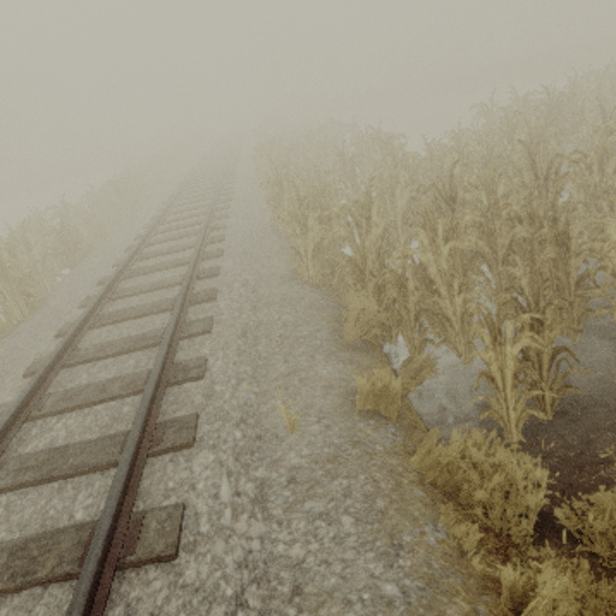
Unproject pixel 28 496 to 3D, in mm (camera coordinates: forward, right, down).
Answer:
(4721, -2371, 1570)

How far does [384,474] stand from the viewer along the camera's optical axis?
4433mm

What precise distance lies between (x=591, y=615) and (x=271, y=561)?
6.07 ft

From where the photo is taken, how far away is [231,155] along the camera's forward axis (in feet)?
95.8

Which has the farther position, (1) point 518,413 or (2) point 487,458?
(1) point 518,413

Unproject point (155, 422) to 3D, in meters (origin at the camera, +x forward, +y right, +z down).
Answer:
(5.25, -1.45, 1.06)

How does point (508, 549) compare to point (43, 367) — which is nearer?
point (508, 549)

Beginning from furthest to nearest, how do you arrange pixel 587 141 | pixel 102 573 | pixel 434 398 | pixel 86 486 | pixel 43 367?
pixel 587 141
pixel 43 367
pixel 434 398
pixel 86 486
pixel 102 573

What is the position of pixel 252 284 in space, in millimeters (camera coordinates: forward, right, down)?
(8993, -933, -412)

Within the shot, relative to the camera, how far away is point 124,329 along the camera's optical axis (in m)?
7.95

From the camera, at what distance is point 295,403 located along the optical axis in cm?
547

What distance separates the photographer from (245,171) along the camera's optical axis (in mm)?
22648

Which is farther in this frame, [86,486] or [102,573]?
[86,486]

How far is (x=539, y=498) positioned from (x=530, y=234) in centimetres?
326

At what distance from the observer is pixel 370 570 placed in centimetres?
358

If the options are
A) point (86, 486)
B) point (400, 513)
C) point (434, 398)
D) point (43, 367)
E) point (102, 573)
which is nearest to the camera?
point (102, 573)

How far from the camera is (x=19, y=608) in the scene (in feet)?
12.0

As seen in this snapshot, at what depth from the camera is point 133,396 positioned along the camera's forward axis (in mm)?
5980
